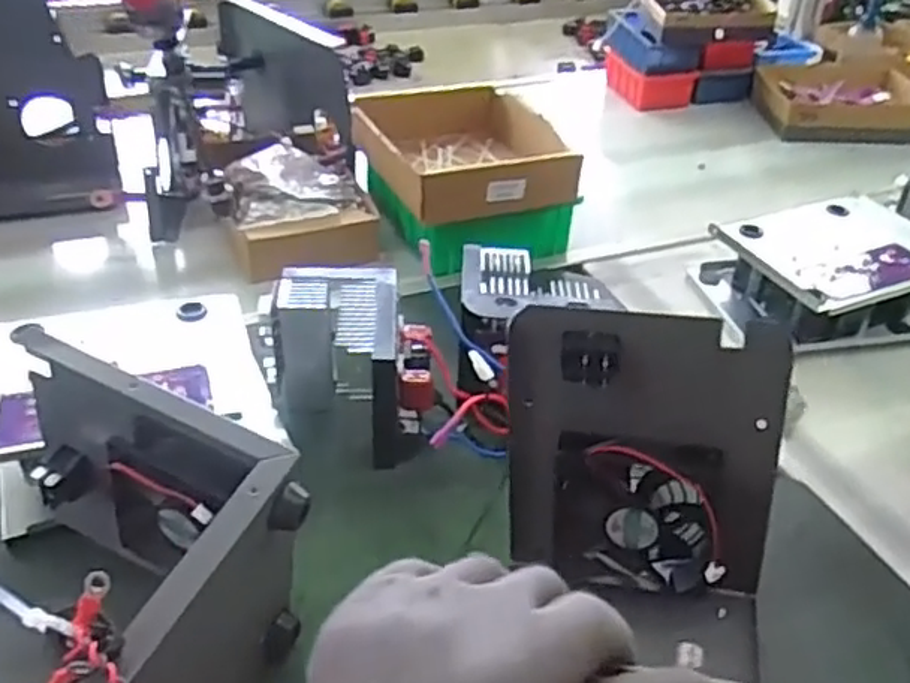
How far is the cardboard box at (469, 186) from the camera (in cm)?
88.5
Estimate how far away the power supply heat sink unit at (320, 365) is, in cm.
64.9
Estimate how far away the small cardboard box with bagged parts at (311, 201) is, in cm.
90.7
